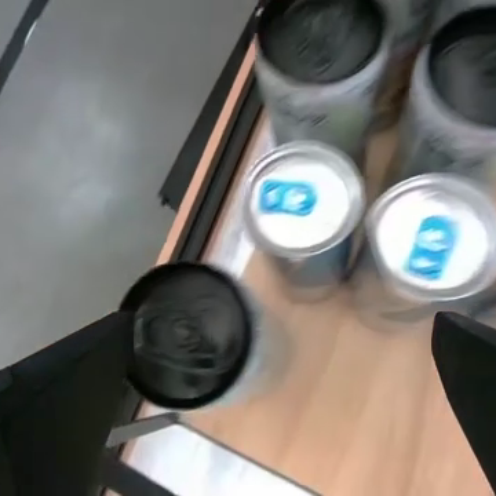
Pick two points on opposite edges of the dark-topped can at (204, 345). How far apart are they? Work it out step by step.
True size ≈ 5.1 cm
Endpoints: (195, 264), (211, 403)
Apparent size = √((211 - 195)² + (403 - 264)²) = 140 px
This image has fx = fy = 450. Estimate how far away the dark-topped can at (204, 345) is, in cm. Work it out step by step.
Distance from the camera = focal length · true size / apparent size = 450 · 5.1 / 140 = 16.4 cm
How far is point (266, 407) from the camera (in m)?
0.297
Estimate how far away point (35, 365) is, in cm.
7.4
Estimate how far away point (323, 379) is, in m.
0.294
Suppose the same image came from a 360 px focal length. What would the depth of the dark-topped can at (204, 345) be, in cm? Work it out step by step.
Distance from the camera = focal length · true size / apparent size = 360 · 5.1 / 140 = 13.1 cm
